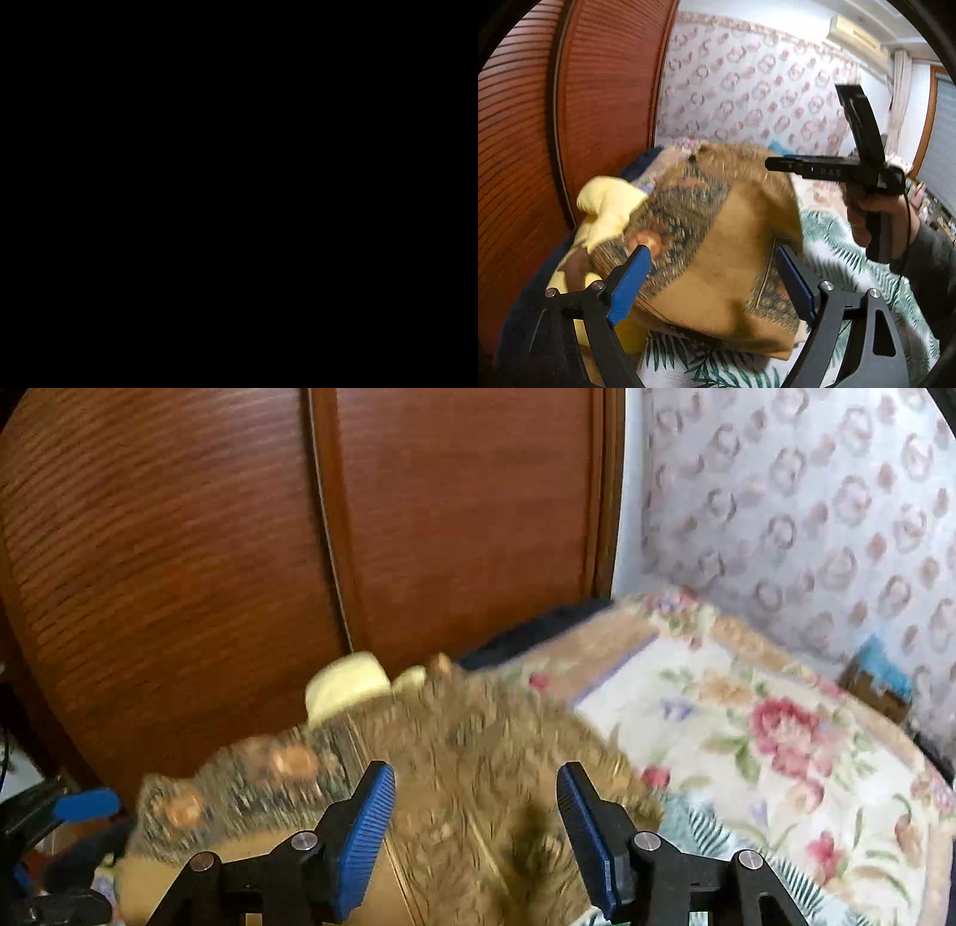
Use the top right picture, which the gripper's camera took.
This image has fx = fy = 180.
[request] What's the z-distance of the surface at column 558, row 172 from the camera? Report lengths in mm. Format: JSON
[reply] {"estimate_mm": 409}
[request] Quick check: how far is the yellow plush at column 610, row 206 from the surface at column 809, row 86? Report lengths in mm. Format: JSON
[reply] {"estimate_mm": 2062}
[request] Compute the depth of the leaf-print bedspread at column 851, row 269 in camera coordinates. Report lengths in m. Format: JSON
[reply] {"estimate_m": 0.227}
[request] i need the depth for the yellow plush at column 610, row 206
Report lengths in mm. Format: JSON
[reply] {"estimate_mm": 296}
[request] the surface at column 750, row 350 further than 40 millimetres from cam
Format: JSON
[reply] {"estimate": true}
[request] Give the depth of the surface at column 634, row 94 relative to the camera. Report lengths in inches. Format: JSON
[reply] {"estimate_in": 27.6}
